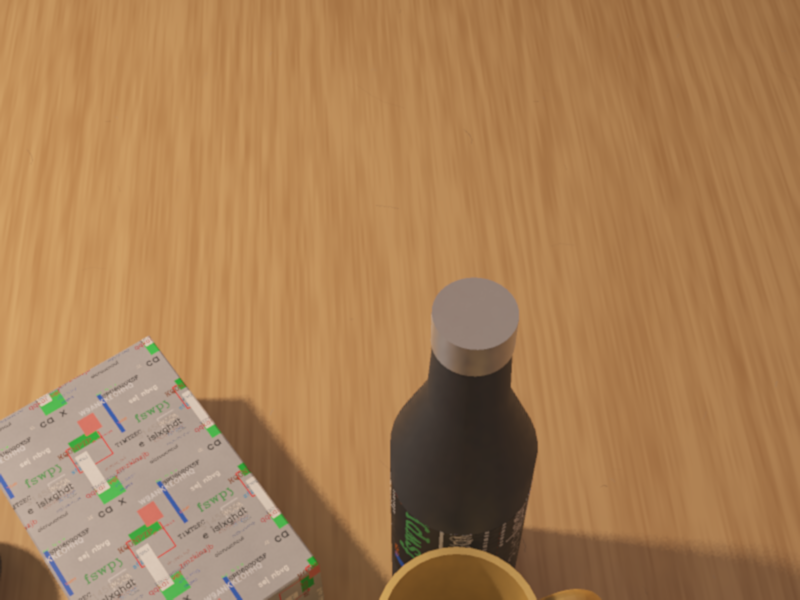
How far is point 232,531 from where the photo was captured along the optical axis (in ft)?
1.79

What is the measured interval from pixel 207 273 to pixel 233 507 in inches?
7.67

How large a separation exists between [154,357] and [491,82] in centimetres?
32.1

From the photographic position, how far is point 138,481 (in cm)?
56.1

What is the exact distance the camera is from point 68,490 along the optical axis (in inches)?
22.00

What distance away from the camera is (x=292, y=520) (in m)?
0.62

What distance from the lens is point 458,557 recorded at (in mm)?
497

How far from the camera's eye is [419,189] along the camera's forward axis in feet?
2.45

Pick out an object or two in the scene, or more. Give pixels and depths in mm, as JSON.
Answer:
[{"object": "bottle", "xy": [464, 434], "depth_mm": 449}]

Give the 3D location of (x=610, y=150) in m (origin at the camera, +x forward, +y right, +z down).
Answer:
(0.765, 0.133, -0.095)

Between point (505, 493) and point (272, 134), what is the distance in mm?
372

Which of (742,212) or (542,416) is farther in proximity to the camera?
(742,212)

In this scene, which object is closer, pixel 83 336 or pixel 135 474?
pixel 135 474

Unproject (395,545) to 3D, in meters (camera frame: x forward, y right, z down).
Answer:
(0.546, -0.002, 0.111)

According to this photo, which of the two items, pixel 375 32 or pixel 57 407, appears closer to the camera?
pixel 57 407

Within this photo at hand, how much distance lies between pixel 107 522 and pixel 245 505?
2.47 inches

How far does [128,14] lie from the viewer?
2.749ft

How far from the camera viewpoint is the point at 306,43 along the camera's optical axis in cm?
82.1
